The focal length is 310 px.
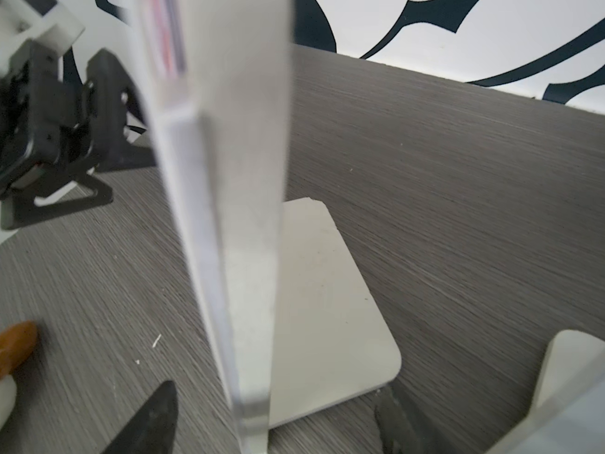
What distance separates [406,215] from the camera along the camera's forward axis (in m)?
0.258

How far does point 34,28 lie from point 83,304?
0.200 m

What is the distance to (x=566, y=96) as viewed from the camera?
324mm

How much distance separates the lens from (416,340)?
0.661 ft

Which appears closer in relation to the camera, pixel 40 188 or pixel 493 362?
pixel 40 188

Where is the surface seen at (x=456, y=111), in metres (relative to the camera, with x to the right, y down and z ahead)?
(0.155, -0.110, 0.321)

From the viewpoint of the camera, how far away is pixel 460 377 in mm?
186

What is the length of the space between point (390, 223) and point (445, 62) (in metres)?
0.239

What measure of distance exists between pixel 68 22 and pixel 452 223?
30.9 cm

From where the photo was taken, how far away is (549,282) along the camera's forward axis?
0.208 meters

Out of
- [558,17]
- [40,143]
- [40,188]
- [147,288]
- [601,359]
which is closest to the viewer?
[601,359]

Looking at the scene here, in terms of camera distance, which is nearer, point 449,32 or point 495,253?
point 495,253

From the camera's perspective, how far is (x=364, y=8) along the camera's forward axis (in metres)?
0.394

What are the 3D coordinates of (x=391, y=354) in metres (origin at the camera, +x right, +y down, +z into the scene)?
(0.055, 0.073, 0.198)

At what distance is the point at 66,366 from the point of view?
0.235 m

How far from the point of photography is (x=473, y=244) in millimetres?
232

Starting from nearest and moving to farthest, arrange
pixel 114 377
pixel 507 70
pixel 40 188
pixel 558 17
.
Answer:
pixel 40 188 → pixel 114 377 → pixel 558 17 → pixel 507 70

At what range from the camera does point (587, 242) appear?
219mm

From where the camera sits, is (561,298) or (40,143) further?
(561,298)

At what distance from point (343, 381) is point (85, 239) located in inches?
11.28

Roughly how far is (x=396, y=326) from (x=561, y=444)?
118 mm

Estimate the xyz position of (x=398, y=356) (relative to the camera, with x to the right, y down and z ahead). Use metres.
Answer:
(0.059, 0.074, 0.196)

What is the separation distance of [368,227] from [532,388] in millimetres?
135
